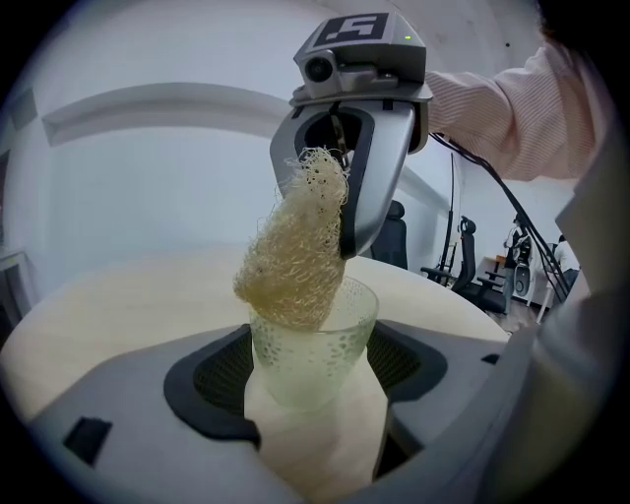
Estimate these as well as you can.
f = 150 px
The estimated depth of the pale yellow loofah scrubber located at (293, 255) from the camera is 5.1 cm.
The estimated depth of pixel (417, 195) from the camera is 141.6 cm.
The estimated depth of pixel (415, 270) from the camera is 162.9 cm.
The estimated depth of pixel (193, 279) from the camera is 26.7 cm.
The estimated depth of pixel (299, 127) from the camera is 8.0 cm.
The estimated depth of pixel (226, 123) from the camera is 51.0 cm.
